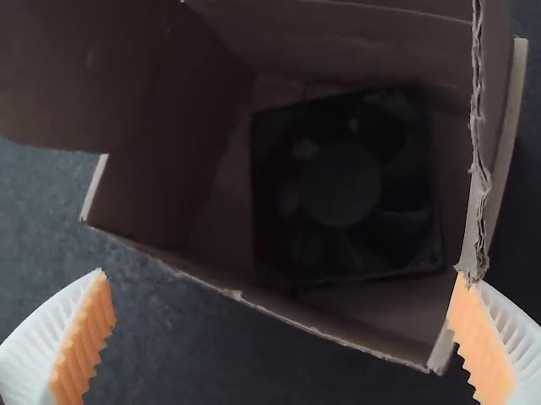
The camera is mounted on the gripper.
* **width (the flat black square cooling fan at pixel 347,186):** 0.101 m.
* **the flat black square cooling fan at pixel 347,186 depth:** 0.248 m.
